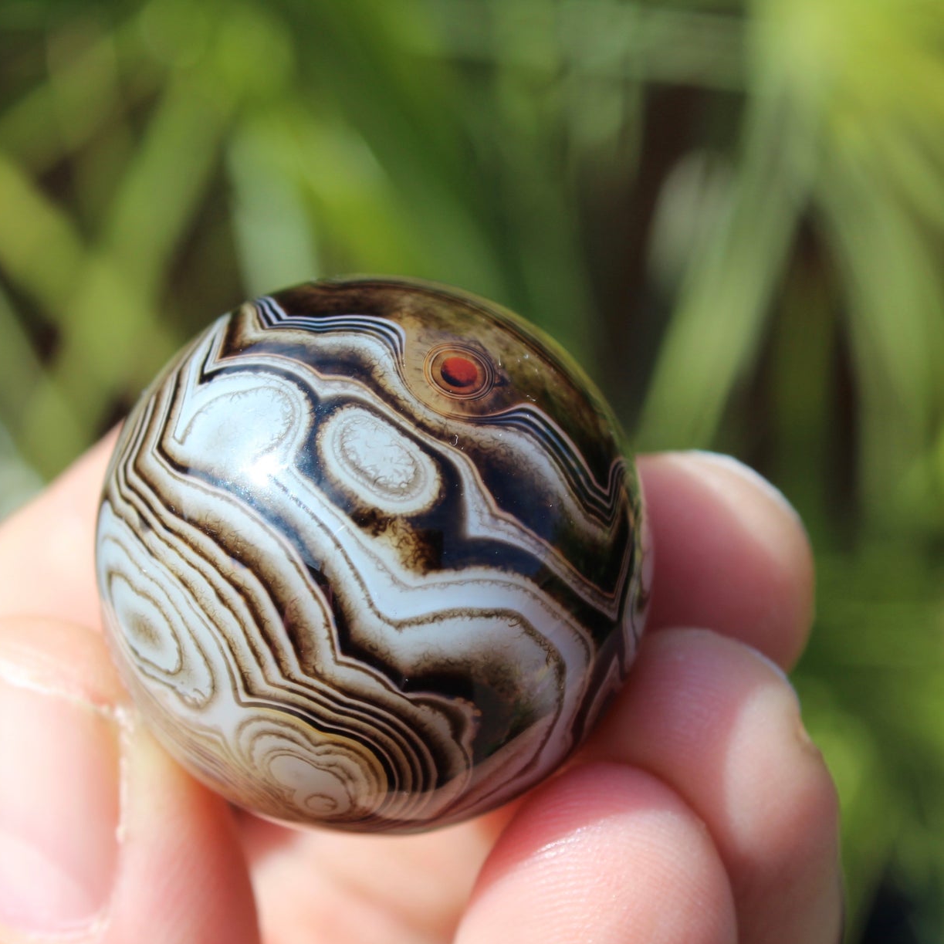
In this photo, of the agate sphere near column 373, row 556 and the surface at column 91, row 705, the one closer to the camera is the agate sphere near column 373, row 556.
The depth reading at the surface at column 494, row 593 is 0.099 metres.
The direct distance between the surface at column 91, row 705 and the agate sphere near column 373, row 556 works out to 0.030 metres.
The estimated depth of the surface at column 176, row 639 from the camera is 0.102 metres.
